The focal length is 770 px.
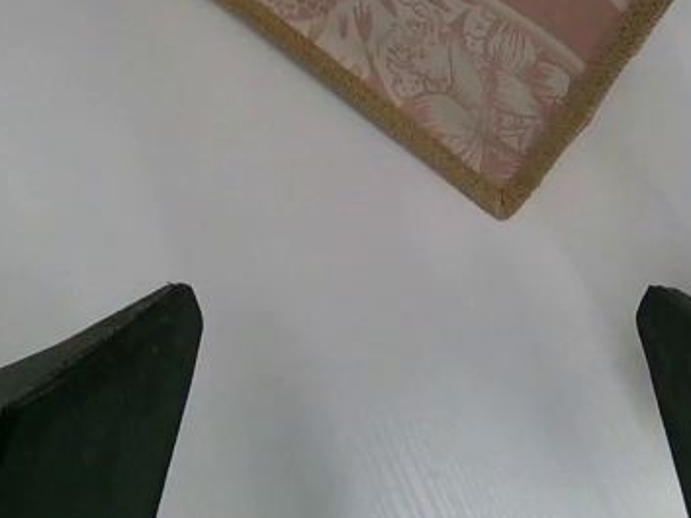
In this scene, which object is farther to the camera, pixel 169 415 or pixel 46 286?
pixel 46 286

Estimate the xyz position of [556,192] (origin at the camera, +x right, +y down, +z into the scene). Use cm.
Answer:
(11.2, -3.5, 39.4)

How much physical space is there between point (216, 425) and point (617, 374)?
0.620 ft

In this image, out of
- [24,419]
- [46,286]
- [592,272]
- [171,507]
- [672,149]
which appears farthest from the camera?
[672,149]

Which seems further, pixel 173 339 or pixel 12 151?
pixel 12 151

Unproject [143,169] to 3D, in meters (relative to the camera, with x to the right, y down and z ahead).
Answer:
(-0.095, -0.044, 0.377)

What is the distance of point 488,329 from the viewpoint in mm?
366

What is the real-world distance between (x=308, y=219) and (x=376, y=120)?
0.065 metres

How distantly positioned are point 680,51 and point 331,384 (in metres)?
0.287

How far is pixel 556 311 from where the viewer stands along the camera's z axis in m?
0.372

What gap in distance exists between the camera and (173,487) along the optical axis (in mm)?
331

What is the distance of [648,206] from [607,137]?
0.045 meters

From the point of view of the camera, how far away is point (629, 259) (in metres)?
0.385

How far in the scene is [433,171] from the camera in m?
0.391

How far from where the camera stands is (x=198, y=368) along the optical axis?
34.8cm

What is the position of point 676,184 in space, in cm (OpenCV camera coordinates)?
(18.3, -4.1, 40.3)

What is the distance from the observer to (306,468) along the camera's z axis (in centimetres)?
33.8

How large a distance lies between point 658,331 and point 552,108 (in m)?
0.200

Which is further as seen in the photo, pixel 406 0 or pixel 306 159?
pixel 306 159

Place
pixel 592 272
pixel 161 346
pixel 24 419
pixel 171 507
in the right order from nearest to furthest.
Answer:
1. pixel 24 419
2. pixel 161 346
3. pixel 171 507
4. pixel 592 272

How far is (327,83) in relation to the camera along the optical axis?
39.8 centimetres

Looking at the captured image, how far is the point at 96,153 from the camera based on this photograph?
377 millimetres

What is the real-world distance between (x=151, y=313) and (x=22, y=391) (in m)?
0.035
